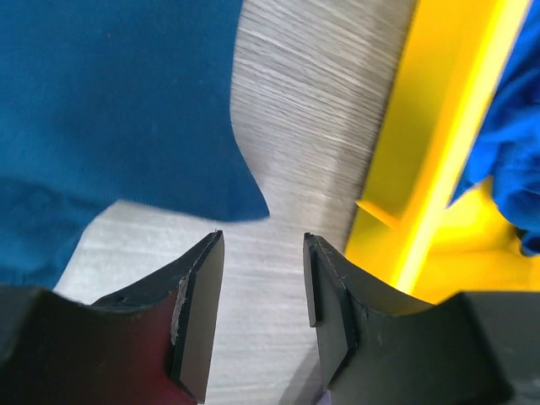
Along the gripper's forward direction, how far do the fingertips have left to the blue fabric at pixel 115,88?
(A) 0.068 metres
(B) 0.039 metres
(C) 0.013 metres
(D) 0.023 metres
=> D
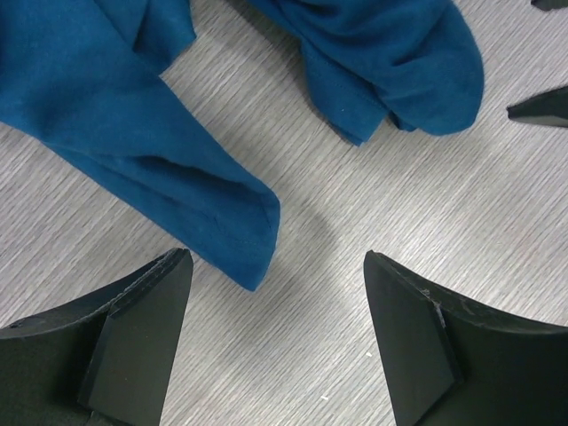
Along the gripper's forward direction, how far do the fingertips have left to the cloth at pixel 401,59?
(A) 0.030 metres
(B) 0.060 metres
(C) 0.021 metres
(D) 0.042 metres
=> B
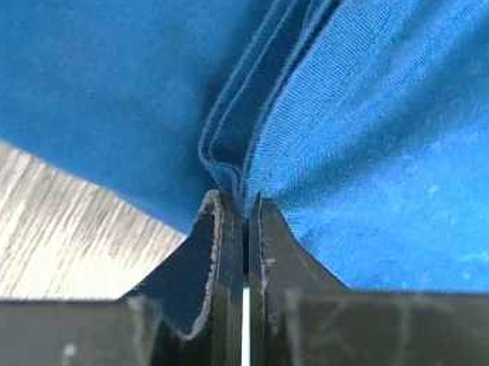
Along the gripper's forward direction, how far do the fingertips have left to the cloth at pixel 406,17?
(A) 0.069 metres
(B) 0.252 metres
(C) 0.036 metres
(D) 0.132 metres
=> C
